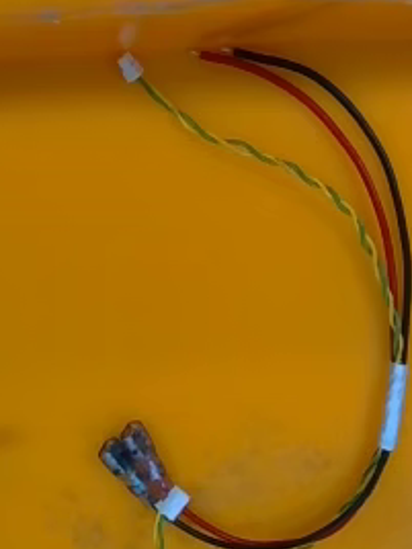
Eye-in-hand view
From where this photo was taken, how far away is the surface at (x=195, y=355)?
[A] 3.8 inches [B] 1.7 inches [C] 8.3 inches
[C] 8.3 inches

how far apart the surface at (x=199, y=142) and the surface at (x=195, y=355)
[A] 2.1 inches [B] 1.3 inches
[A] 2.1 inches

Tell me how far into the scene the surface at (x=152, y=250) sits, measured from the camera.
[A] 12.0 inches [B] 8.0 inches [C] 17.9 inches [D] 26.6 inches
[B] 8.0 inches

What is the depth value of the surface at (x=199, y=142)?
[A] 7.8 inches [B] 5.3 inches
[A] 7.8 inches

